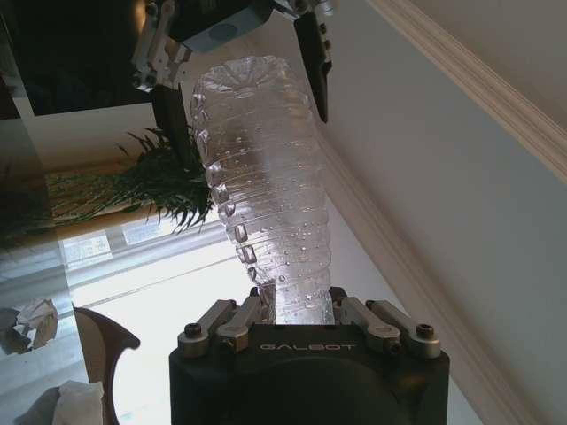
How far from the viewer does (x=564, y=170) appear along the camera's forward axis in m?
1.251

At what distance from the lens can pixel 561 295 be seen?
1394mm

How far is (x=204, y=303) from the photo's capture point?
7.179ft
